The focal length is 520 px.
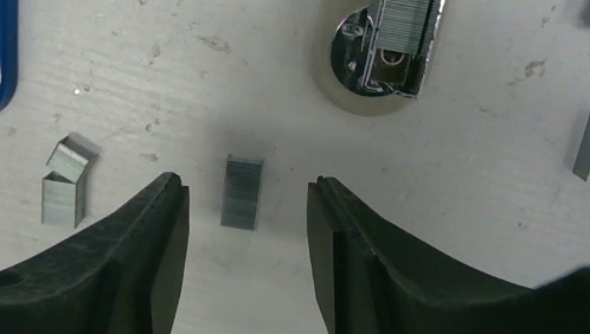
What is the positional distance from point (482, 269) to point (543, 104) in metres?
0.06

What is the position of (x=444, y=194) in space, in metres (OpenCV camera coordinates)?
(0.051, 0.009, 0.184)

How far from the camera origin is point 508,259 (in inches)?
7.60

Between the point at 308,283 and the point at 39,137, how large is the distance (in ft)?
0.36

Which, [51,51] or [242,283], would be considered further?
[242,283]

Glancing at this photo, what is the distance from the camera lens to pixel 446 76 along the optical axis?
168mm

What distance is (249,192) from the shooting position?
0.18m

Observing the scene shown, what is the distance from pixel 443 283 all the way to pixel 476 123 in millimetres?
112

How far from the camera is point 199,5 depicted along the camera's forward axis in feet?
0.52

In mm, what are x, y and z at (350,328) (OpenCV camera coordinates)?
(9, 28, 93)

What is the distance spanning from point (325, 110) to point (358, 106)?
0.01 metres

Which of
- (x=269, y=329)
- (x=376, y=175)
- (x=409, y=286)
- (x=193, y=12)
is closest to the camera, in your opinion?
(x=409, y=286)

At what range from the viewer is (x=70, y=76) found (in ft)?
0.55

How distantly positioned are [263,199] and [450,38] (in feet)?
0.27

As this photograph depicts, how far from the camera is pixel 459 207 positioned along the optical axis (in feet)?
0.61

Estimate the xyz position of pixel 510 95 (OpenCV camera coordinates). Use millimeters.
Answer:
(70, -24, 171)

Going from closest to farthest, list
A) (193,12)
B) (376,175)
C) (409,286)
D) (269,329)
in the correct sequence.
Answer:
(409,286), (193,12), (376,175), (269,329)

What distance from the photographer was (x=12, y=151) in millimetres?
176

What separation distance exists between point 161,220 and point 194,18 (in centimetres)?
7.9

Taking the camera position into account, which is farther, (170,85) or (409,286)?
(170,85)

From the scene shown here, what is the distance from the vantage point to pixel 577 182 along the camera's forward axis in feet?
0.60

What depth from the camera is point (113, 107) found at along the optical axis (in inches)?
6.71

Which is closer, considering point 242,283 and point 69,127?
point 69,127
